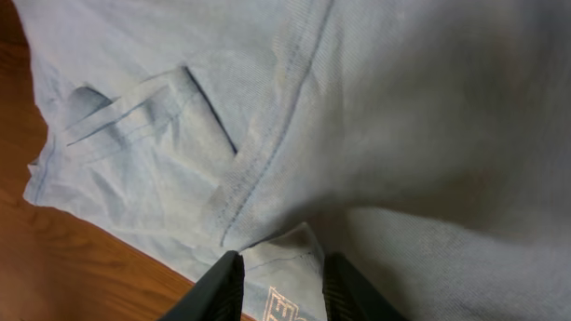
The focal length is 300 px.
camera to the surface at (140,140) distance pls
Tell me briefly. 17.9cm from the camera.
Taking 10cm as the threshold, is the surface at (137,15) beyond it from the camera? Yes.
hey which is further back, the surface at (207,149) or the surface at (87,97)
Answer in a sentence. My answer is the surface at (87,97).
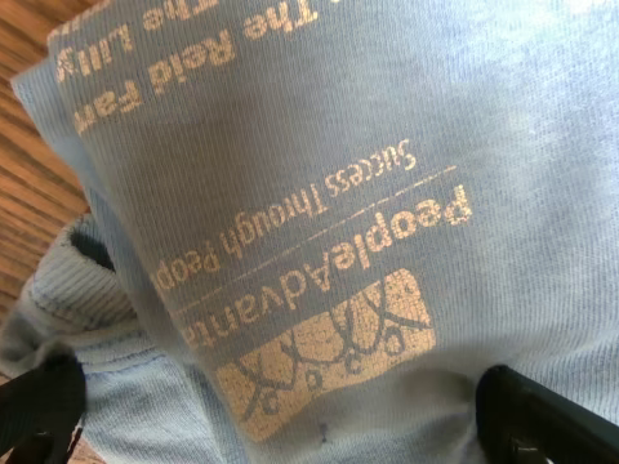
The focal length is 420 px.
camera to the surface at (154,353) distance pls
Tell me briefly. 8.8cm from the camera.
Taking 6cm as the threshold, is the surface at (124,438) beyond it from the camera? Yes.
